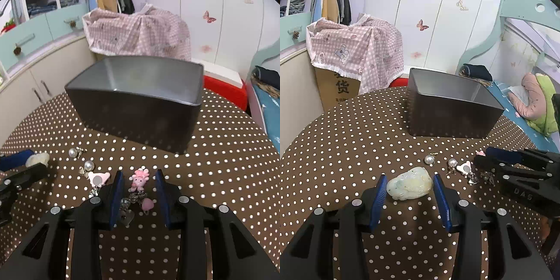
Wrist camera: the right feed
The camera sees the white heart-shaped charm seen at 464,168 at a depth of 0.163 m.
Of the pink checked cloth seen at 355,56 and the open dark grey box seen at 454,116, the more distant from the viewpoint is the pink checked cloth.
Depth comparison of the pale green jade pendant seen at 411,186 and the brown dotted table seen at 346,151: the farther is the brown dotted table.
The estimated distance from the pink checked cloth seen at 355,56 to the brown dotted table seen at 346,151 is 0.657 m.
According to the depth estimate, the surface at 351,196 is 0.117 m from the camera.
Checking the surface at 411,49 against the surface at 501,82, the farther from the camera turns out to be the surface at 501,82.
